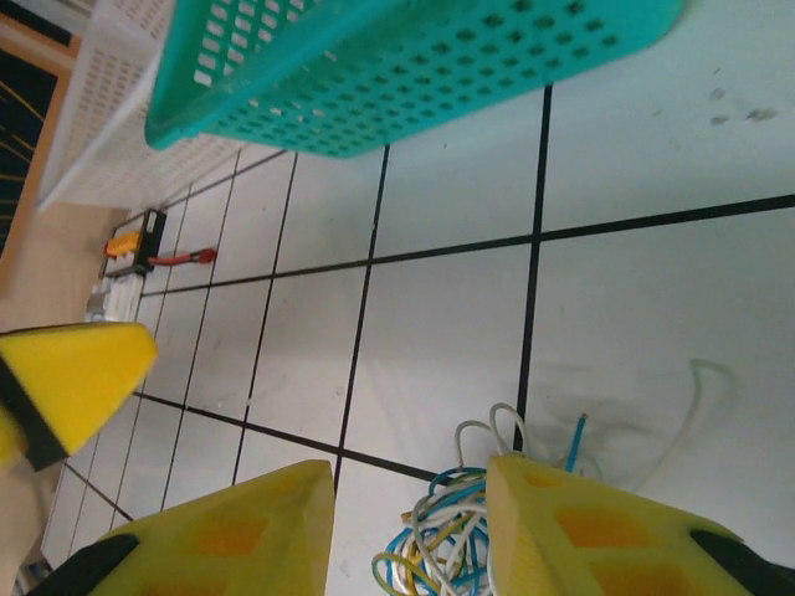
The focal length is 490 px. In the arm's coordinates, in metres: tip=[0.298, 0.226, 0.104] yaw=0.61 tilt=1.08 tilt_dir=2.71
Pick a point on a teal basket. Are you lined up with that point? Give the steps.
Teal basket: at (327, 77)
Going straight down, the gripper lands at: (611, 491)
Error right in the image ≈ -0.047 m
Error up in the image ≈ 0.150 m
Image right, in the arm's axes = (cos(yaw), sin(yaw)) = (cos(0.61), sin(0.61)) = (0.820, 0.573)
Image up, in the arm's axes = (-sin(yaw), cos(yaw)) = (-0.573, 0.820)
Move = error right × image right + error up × image up = -0.047 × (0.820, 0.573) + 0.150 × (-0.573, 0.820) = (-0.124, 0.096) m
Goal = tip + move = (0.298, 0.226) + (-0.124, 0.096) = (0.174, 0.322) m
Length of the move = √((-0.124)² + 0.096²) = 0.157 m
Lined up (within 0.02 m)? 0.157 ≥ 0.02, so no
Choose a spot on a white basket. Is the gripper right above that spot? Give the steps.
White basket: at (103, 164)
Going straight down, the gripper lands at: (611, 491)
Error right in the image ≈ -0.324 m
Error up in the image ≈ 0.258 m
Image right, in the arm's axes = (cos(yaw), sin(yaw)) = (cos(0.61), sin(0.61)) = (0.820, 0.573)
Image up, in the arm's axes = (-sin(yaw), cos(yaw)) = (-0.573, 0.820)
Move = error right × image right + error up × image up = -0.324 × (0.820, 0.573) + 0.258 × (-0.573, 0.820) = (-0.414, 0.026) m
Goal = tip + move = (0.298, 0.226) + (-0.414, 0.026) = (-0.116, 0.252) m
Length of the move = √((-0.414)² + 0.026²) = 0.415 m
Lined up (within 0.02 m)? 0.415 ≥ 0.02, so no
